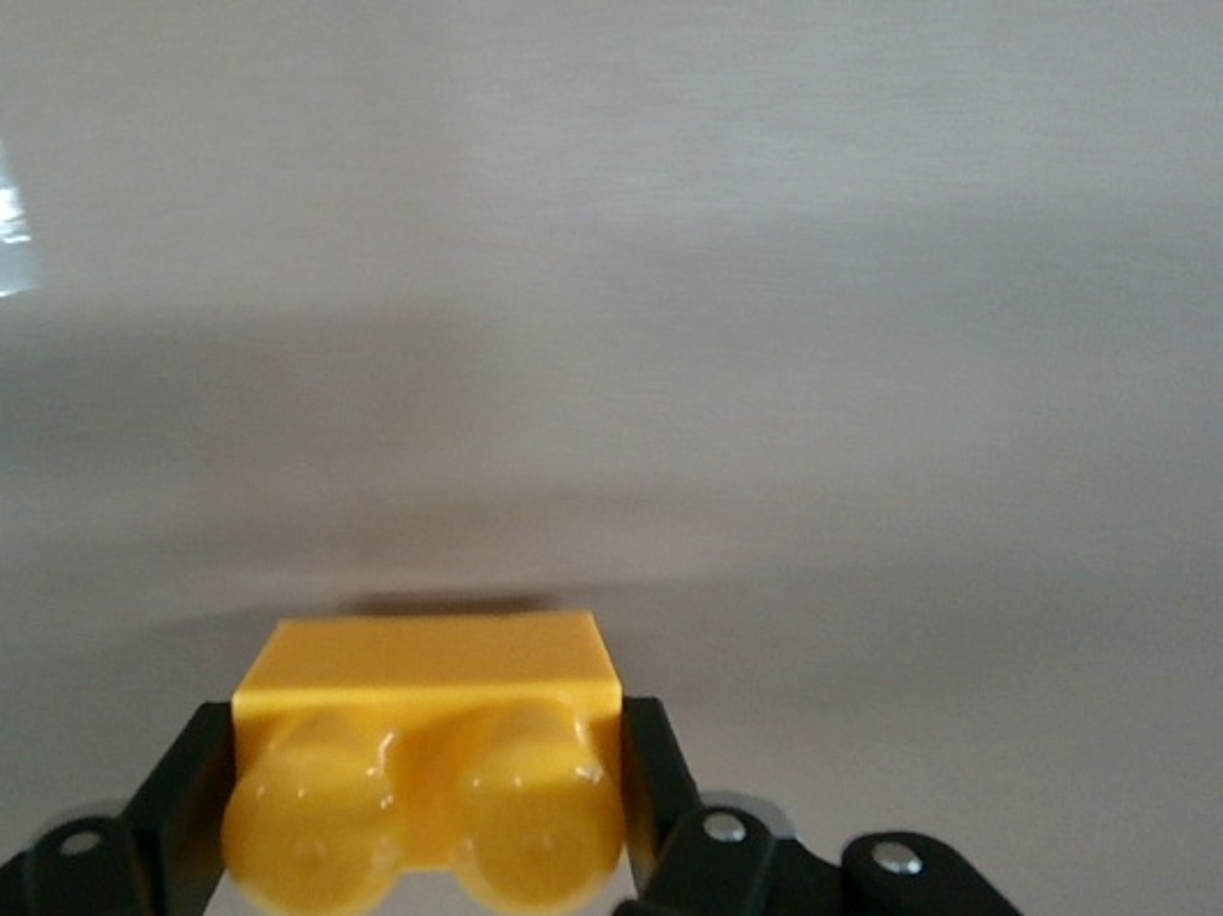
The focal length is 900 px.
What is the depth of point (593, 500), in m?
0.20
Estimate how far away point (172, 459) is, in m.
0.19
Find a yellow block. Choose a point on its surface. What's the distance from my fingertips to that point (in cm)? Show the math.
Where the fingertips would meet: pixel (434, 737), depth ≈ 16.4 cm
Yellow block: pixel (408, 741), depth ≈ 13.9 cm
Forward = object depth - fingertip depth = 13.9 - 16.4 = -2.5 cm
Right of the fingertips ≈ -0.2 cm
Down from the fingertips ≈ -0.9 cm
Straight-line distance = √(forward² + right² + down²) = √((-2.5)² + (-0.2)² + (-0.9)²) = 2.7 cm
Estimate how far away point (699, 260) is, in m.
0.19
